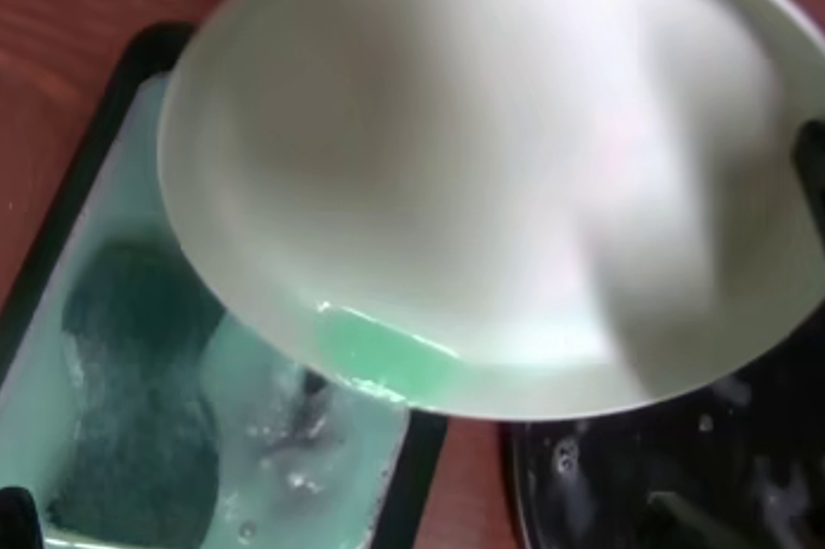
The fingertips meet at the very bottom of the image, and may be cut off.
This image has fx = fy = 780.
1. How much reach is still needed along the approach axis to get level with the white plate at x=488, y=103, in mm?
128 millimeters more.
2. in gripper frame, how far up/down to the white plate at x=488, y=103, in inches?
Go 0.8 inches up.
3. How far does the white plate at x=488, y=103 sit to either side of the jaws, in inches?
Just about 1.6 inches to the right.
